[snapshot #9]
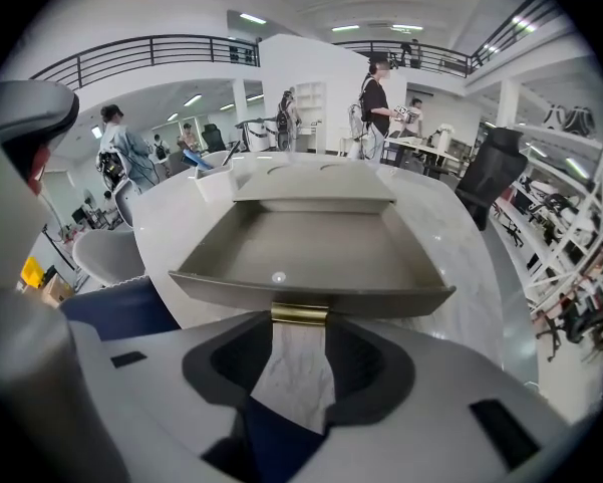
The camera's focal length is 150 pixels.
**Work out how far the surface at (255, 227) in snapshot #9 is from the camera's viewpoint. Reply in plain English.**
The camera is separated from the surface at (255, 227) in snapshot #9 by 0.18 m.

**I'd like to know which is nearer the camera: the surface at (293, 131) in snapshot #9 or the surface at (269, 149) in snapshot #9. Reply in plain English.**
Weighing the surface at (293, 131) in snapshot #9 against the surface at (269, 149) in snapshot #9 for camera distance, the nearer is the surface at (293, 131) in snapshot #9.

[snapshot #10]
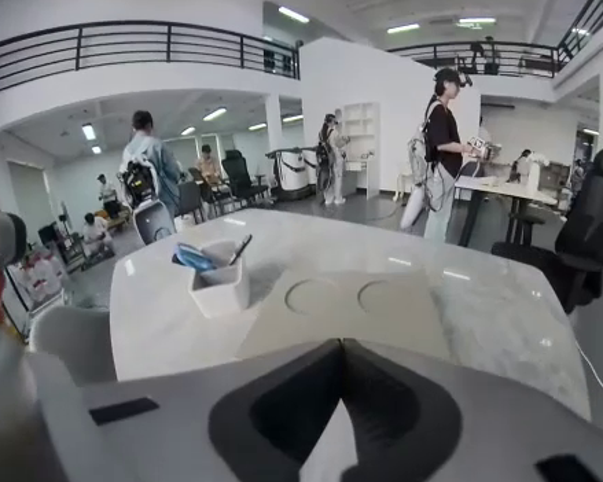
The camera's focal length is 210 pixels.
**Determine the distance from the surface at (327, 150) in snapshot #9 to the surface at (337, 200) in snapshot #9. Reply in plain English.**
Measured point to point, the surface at (327, 150) in snapshot #9 and the surface at (337, 200) in snapshot #9 are 4.37 m apart.

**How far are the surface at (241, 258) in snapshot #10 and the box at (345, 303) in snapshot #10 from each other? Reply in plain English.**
distance from the surface at (241, 258) in snapshot #10 to the box at (345, 303) in snapshot #10 is roughly 0.21 m

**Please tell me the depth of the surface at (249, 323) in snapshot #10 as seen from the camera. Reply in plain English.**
The range from the camera to the surface at (249, 323) in snapshot #10 is 0.33 m.

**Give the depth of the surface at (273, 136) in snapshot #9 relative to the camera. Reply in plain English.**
The surface at (273, 136) in snapshot #9 lies at roughly 3.80 m from the camera.

